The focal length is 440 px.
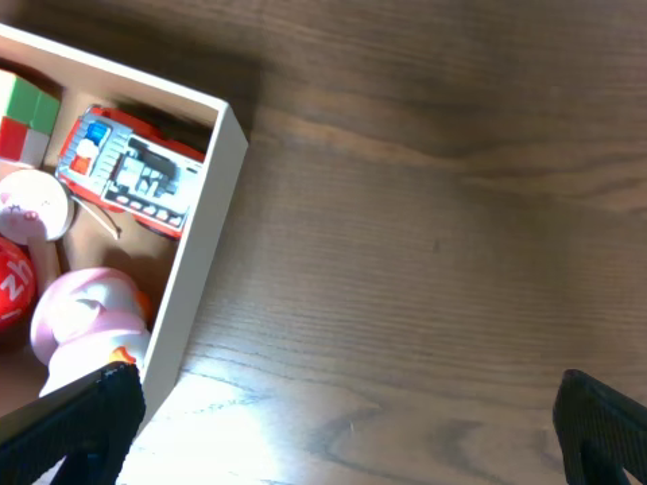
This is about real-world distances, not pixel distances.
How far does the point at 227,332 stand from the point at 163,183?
128 millimetres

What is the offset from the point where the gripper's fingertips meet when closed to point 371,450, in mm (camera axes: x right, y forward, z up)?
(32, 231, -122)

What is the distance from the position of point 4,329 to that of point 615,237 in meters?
0.45

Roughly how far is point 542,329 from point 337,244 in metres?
0.17

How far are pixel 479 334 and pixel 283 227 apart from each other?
0.556 ft

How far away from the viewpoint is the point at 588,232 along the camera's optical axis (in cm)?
33.4

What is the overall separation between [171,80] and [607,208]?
1.127 ft

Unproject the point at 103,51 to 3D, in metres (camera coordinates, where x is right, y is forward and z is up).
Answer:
(-0.152, 0.307, 0.132)

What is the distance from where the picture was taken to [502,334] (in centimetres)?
33.1

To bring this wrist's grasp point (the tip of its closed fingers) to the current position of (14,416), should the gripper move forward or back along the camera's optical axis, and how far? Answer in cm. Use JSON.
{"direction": "back", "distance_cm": 2.6}

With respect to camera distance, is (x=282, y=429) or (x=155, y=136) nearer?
(x=155, y=136)

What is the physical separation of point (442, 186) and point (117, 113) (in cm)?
22.2

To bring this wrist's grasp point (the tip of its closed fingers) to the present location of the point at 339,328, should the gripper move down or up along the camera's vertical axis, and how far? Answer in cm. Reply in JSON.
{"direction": "down", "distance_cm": 2.9}

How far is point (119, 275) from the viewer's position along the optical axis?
282 millimetres

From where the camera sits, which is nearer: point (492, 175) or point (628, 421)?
point (628, 421)

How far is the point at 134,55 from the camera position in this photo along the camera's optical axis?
0.31 metres

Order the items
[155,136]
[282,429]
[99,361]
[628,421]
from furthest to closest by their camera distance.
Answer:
[282,429] > [155,136] > [99,361] > [628,421]

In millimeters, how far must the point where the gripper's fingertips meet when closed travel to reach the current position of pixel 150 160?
183

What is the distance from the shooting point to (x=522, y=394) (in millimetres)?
334

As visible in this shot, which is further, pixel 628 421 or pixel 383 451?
pixel 383 451

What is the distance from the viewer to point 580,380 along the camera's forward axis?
0.08 m

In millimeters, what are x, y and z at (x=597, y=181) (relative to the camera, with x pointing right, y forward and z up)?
(217, 334, 48)

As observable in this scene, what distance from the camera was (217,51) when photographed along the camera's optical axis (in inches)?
12.29

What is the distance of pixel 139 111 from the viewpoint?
29.7 cm

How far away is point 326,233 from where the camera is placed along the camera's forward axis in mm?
321

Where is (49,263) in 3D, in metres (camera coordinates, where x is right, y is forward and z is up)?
(-0.184, 0.300, -0.014)

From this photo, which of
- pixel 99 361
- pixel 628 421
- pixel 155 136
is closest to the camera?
pixel 628 421
